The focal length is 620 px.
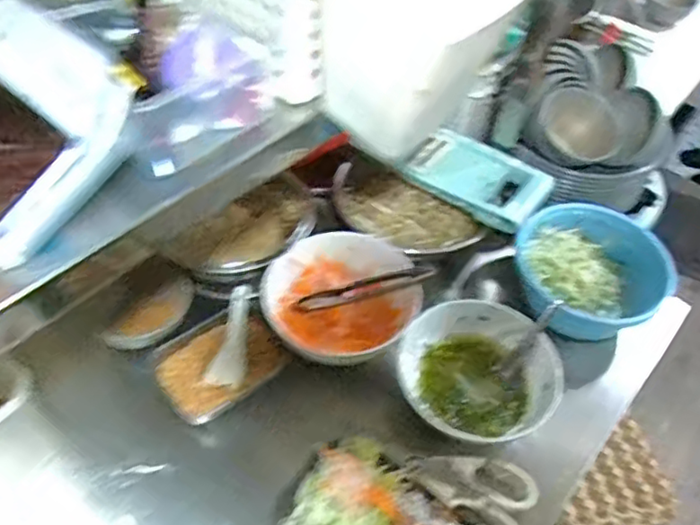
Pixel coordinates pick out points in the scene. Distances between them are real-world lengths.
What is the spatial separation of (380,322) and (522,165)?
0.291 m

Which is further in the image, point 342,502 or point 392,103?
point 342,502

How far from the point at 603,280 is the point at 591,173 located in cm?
15.0

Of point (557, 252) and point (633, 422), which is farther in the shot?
point (633, 422)

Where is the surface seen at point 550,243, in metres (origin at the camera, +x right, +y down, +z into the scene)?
(0.260, -0.025, 0.792)

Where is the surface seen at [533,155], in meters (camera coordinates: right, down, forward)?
(0.258, -0.150, 0.859)

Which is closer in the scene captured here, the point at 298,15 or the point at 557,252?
the point at 298,15

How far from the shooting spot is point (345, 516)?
0.584m

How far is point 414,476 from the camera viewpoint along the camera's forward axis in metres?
0.654

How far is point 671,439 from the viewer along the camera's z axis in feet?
5.060

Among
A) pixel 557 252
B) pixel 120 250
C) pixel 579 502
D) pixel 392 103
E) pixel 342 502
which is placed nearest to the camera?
pixel 392 103

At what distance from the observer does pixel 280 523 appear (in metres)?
0.593

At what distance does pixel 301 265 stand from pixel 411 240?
14.8 cm

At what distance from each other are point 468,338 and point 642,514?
1.003 m

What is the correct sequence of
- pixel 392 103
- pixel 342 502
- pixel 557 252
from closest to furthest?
1. pixel 392 103
2. pixel 342 502
3. pixel 557 252

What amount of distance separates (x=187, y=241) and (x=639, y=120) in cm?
63.2

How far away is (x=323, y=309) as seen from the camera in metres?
0.732

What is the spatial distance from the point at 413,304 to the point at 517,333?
127mm

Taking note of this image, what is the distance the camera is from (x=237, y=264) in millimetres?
737

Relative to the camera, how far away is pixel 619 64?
2.853 feet

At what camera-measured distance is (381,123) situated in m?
0.398

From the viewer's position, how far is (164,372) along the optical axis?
68.7cm

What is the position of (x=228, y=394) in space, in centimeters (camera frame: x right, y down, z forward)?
(-13.3, 14.4, 68.7)
